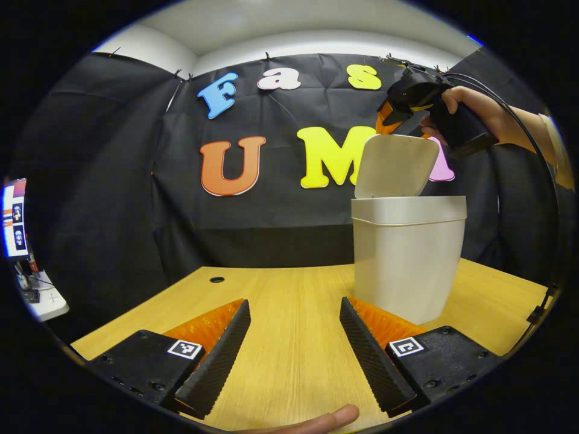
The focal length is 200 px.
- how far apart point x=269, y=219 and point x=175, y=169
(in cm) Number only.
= 50.0
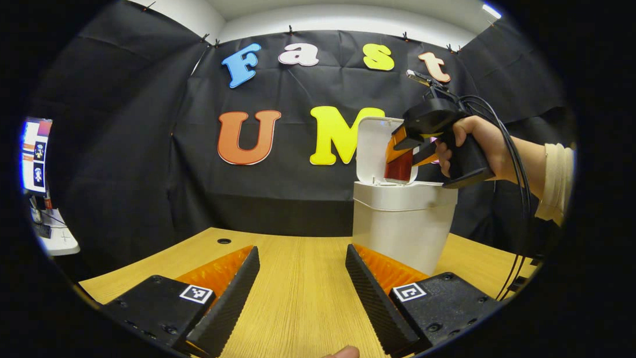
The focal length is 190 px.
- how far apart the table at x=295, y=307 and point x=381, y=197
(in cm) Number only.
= 27.1
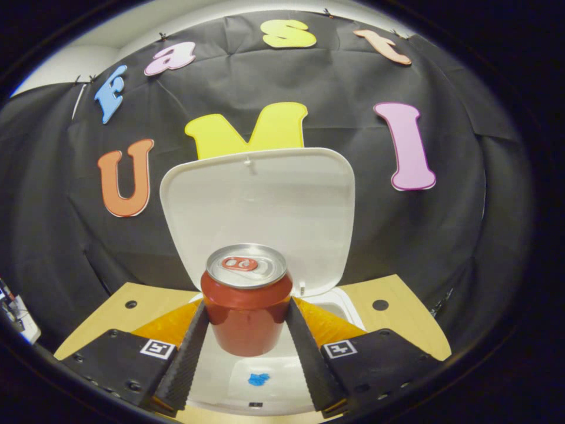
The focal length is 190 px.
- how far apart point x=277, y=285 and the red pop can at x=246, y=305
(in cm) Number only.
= 2.4
